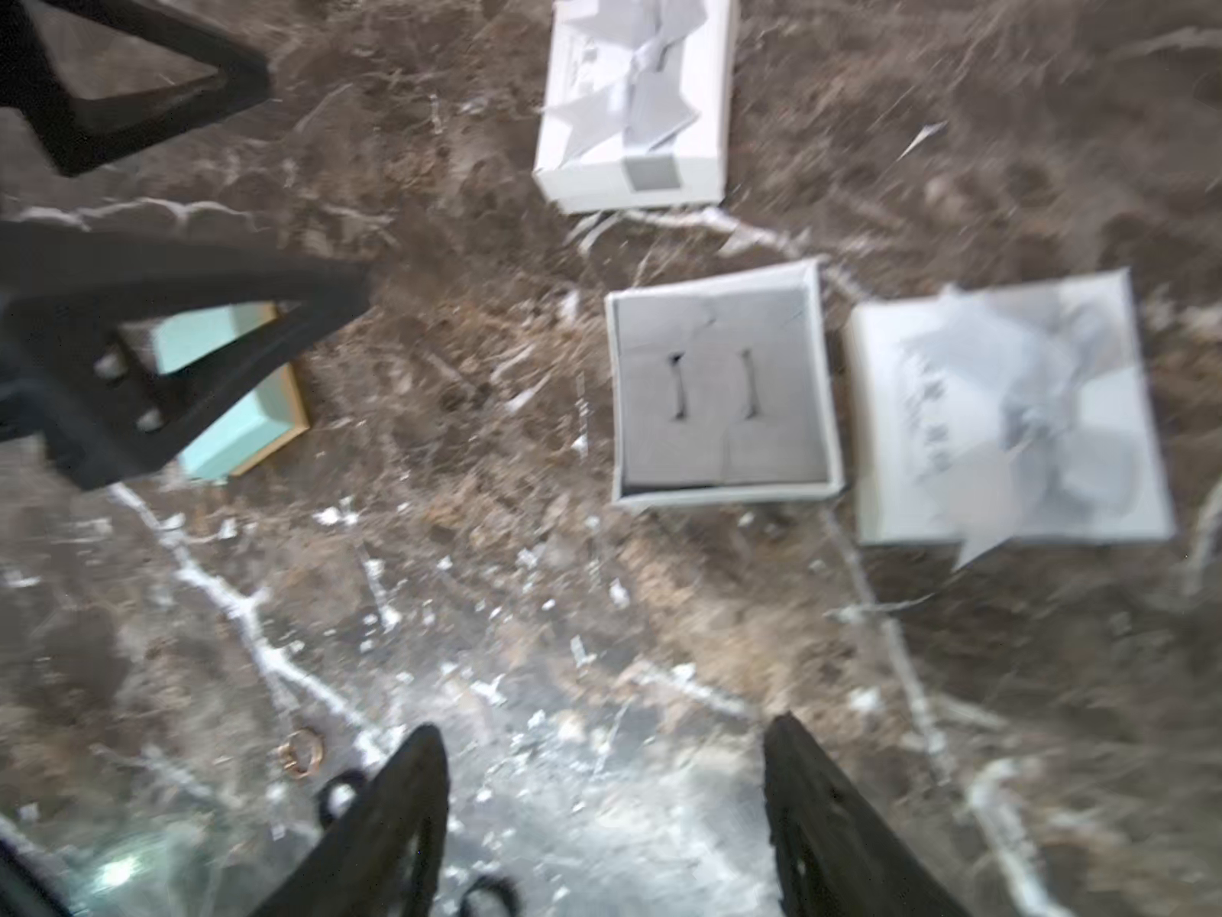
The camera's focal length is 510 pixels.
the white lift-off lid box at 721,374 physical width:
2.8 inches.
the white lift-off lid box at 721,374 depth:
6.8 inches.
the larger gift box at 634,122 depth:
7.4 inches.
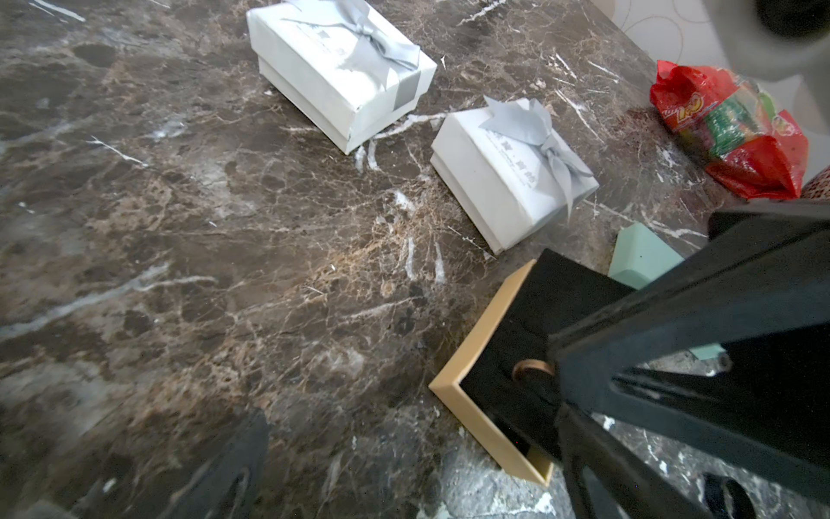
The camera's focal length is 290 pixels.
the box at 499,181 depth:
5.9 inches.
the red snack packet at 748,139 depth:
11.9 inches.
